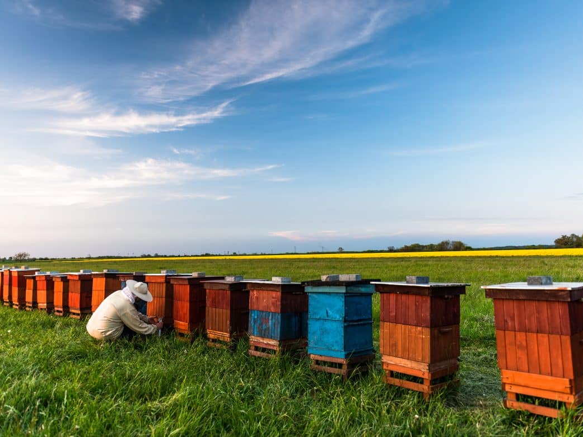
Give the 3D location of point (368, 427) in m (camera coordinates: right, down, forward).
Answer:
(0.84, 2.27, 4.82)

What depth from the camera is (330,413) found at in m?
5.20

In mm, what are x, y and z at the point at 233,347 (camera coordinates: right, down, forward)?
(-1041, 2334, 8099)

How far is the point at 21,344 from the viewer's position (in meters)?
8.90

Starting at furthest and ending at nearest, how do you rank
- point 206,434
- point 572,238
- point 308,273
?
1. point 572,238
2. point 308,273
3. point 206,434

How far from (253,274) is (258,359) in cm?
2214

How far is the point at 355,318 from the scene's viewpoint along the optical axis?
256 inches

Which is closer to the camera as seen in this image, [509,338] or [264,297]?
[509,338]

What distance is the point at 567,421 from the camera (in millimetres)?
4599

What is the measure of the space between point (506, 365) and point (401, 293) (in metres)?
1.49

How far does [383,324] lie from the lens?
20.3ft

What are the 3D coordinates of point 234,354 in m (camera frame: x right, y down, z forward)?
(-0.99, 2.37, 7.80)

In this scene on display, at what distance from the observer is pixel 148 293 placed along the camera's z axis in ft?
29.2

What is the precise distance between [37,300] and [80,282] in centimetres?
293

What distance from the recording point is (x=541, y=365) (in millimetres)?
4848

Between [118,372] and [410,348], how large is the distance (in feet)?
13.3

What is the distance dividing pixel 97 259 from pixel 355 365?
75.2 meters

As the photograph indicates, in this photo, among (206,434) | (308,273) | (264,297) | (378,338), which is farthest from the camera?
(308,273)

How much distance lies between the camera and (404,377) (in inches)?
246

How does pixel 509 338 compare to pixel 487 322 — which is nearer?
pixel 509 338

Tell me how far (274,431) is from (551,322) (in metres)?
3.21

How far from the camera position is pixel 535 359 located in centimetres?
490
